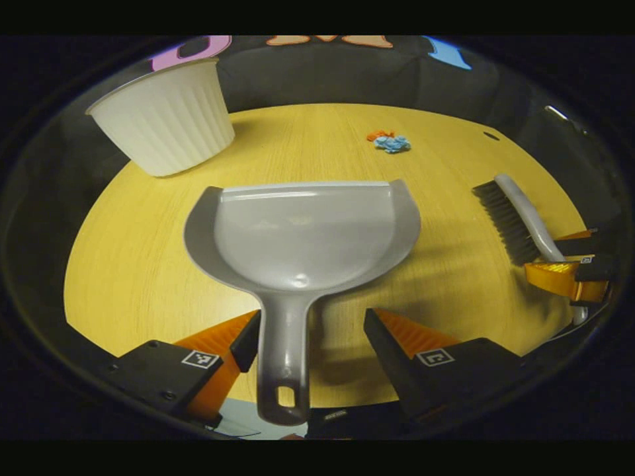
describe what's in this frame A wrist camera view of a round wooden table with a grey dustpan by the gripper fingers, a brush held in another gripper on the right, a white bin at the left and small crumpled blue and orange bits toward the back.
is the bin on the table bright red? No, it's white.
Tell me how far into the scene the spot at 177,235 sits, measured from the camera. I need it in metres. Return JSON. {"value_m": 0.204}
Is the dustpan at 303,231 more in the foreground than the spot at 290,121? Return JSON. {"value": true}
